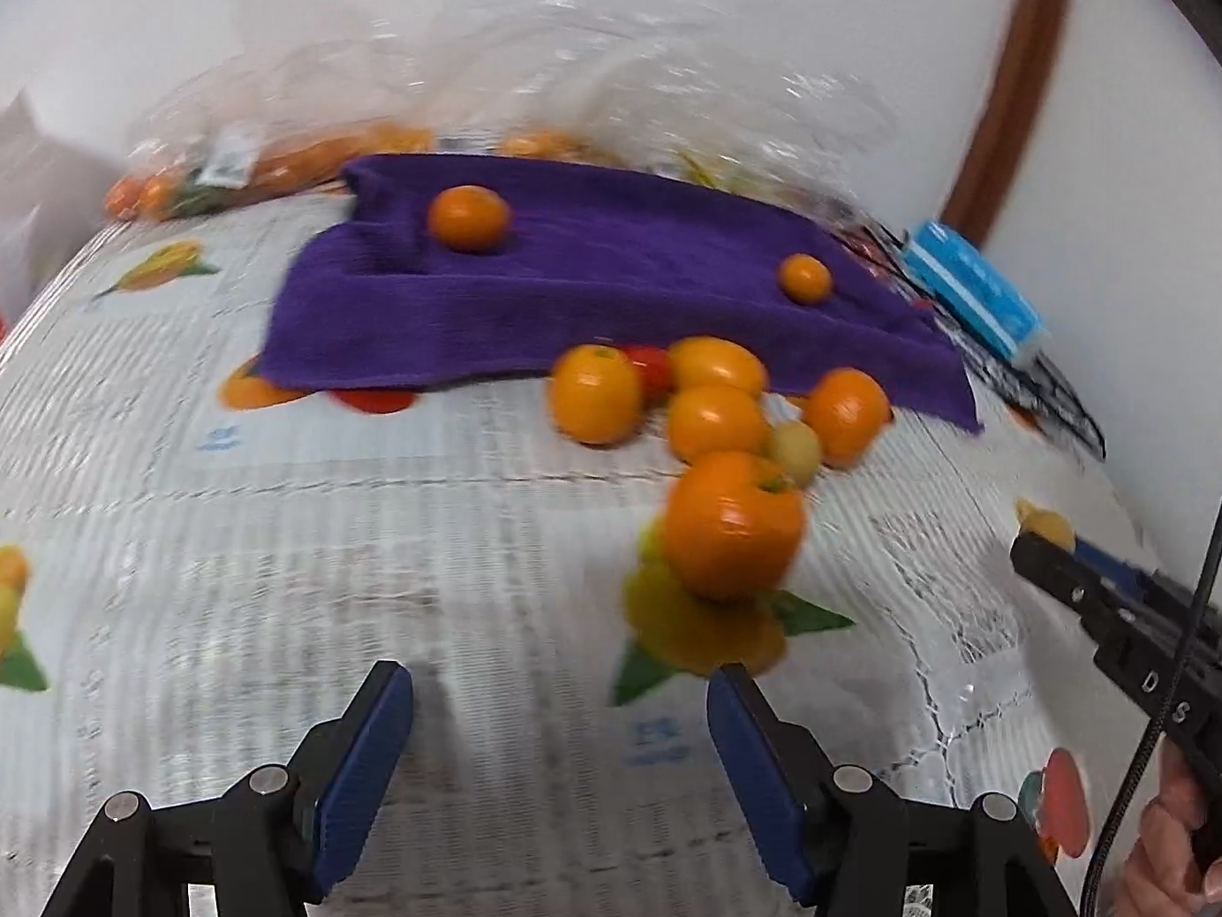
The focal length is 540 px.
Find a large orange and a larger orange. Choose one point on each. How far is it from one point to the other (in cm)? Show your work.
Large orange: at (734, 522), depth ~ 13.5 cm
Larger orange: at (596, 390), depth ~ 17.2 cm
Difference in the image plane ~ 5.4 cm
Depth difference = 17.2 - 13.5 = 3.7 cm
Distance = sqrt(difference in the image plane**2 + depth difference**2) = sqrt(5.4**2 + 3.7**2) = 6.5 cm
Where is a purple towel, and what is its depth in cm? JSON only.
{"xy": [606, 255], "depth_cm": 29.0}
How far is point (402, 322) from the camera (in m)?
0.177
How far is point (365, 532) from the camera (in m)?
0.152
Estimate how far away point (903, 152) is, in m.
0.464
